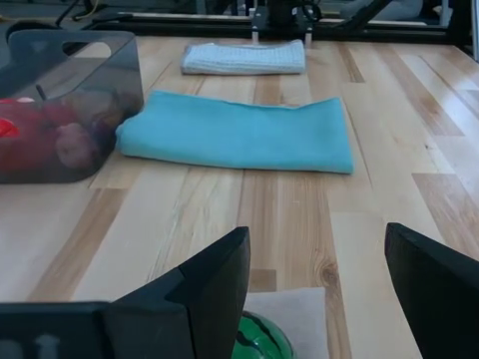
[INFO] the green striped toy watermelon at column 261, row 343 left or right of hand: Left.
